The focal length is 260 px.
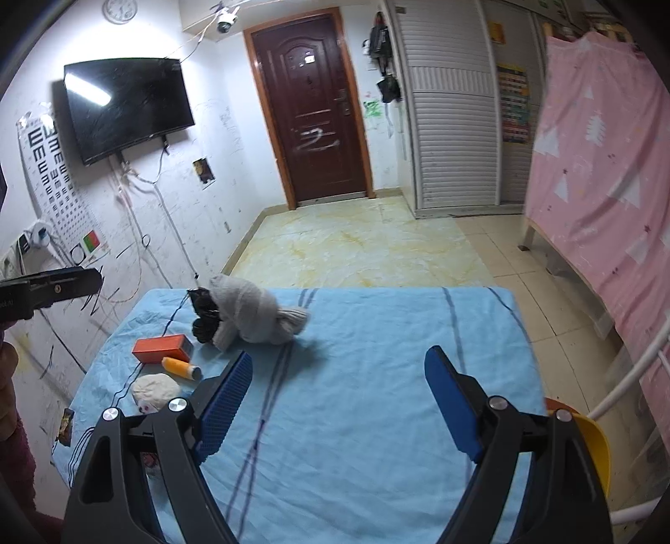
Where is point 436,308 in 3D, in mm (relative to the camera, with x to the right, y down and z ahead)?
(105, 24, 255)

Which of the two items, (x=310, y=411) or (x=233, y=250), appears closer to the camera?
(x=310, y=411)

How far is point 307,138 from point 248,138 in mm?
590

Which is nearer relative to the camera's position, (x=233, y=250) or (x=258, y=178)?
(x=233, y=250)

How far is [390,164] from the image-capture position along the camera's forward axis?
7.534ft

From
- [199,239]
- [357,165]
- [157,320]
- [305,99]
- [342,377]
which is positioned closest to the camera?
[342,377]

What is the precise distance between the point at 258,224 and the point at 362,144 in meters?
1.285

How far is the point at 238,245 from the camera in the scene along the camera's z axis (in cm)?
205.6

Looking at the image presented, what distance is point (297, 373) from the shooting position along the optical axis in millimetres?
227

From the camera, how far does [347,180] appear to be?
245.2 centimetres

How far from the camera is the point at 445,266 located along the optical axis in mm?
1481

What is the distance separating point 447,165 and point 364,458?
6.656 ft

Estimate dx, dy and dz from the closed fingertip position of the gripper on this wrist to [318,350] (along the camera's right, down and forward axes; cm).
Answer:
(-1.9, 2.6, 11.5)

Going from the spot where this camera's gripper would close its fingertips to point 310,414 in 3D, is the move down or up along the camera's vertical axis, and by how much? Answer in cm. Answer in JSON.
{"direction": "down", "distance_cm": 7.0}

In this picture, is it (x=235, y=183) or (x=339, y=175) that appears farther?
(x=339, y=175)

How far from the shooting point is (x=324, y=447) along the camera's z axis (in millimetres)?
168

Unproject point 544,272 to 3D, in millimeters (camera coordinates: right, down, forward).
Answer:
(1333, -86, 1254)

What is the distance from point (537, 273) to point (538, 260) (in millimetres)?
157

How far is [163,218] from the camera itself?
1.158 metres

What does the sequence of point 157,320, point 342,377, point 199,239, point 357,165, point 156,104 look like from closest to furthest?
1. point 342,377
2. point 157,320
3. point 156,104
4. point 199,239
5. point 357,165

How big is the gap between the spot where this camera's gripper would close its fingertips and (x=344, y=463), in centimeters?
9.7

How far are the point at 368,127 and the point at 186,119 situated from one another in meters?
1.589

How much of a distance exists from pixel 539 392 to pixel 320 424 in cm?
19.1

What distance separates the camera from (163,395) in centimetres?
18.5

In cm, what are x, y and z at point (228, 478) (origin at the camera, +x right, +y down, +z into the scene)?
(-8.7, 15.5, 14.9)

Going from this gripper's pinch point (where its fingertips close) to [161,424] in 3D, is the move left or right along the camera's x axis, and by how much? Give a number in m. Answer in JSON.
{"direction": "left", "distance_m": 0.054}

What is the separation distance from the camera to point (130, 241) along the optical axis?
916 mm
